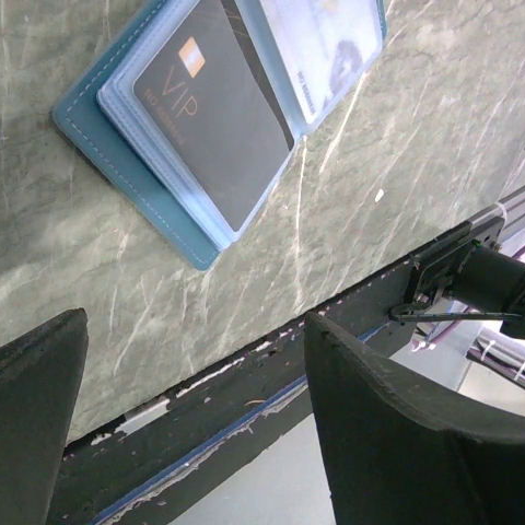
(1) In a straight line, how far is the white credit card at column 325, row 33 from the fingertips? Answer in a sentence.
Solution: The straight-line distance between the gripper tips and the white credit card at column 325, row 33 is 13.7 cm.
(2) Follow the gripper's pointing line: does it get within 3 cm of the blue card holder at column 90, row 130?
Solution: nope
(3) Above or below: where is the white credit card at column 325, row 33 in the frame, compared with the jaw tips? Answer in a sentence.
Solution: In the frame, the white credit card at column 325, row 33 is above the jaw tips.
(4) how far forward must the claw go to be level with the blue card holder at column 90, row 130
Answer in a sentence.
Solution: Counting only the direction the gripper points, the blue card holder at column 90, row 130 is ahead of the jaw tips by 4.7 cm.
